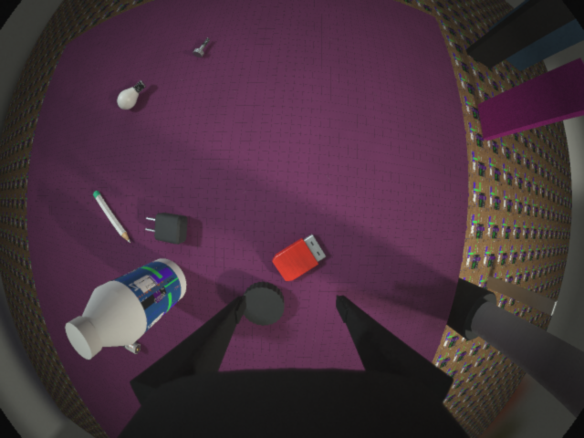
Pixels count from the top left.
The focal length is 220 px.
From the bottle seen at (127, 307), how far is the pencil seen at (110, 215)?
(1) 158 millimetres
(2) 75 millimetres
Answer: 1
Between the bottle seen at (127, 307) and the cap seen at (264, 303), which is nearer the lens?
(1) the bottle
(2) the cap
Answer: 1
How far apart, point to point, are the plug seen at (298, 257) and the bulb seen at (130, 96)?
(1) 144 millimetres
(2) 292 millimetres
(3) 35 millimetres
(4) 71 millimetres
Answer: 2
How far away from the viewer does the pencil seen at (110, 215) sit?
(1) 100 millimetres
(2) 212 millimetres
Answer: 2
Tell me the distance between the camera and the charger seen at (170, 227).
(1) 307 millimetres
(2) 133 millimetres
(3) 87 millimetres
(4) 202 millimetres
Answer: 4
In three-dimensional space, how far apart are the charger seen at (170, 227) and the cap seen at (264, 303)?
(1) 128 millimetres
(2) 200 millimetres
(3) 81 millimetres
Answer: 1
